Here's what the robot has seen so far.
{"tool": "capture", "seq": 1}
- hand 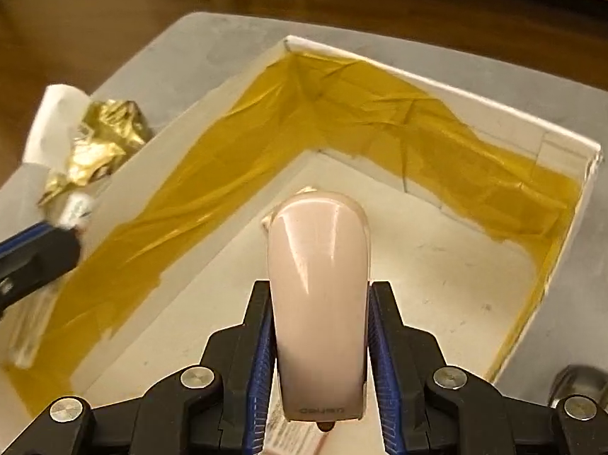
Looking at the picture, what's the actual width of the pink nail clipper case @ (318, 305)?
21mm

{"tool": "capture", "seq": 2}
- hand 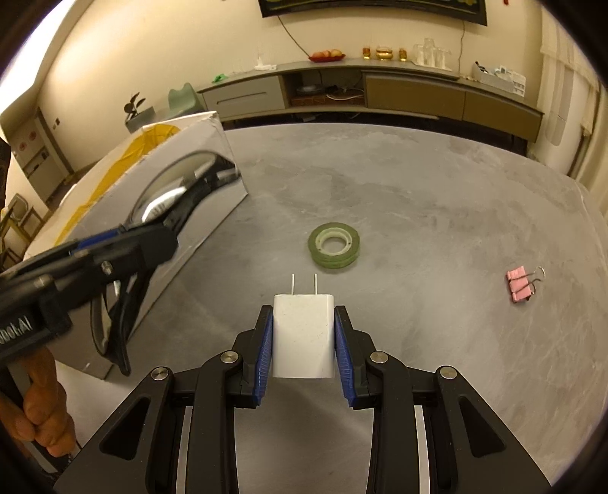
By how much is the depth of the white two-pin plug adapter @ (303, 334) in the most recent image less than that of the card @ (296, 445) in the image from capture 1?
116mm

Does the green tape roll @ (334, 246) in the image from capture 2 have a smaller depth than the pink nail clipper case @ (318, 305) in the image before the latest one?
nope

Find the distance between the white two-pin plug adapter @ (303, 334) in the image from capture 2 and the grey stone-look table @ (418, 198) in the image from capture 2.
220mm

